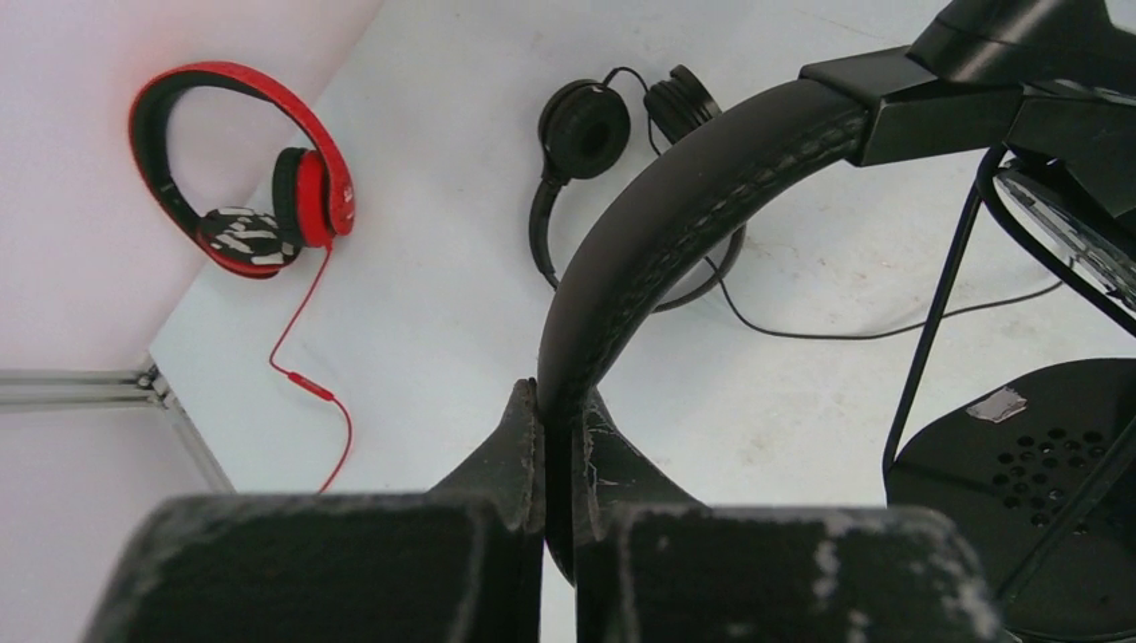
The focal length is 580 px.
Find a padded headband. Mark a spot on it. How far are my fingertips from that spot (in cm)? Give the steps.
Where the fingertips would meet: pixel (562, 391), depth ≈ 14.9 cm
Padded headband: pixel (795, 127), depth ≈ 9.1 cm
Ahead = object depth − fingertip depth = 9.1 − 14.9 = -5.8 cm
Right of the fingertips ≈ 3.8 cm
Down from the fingertips ≈ -4.9 cm
Straight-line distance = √(ahead² + right² + down²) = √((-5.8)² + 3.8² + (-4.9)²) = 8.5 cm
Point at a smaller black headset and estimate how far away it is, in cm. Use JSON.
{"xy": [586, 119], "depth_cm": 40.8}
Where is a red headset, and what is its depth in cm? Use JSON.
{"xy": [249, 240], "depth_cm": 53.4}
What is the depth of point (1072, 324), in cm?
34.3
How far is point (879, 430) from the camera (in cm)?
37.5
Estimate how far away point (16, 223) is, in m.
0.483
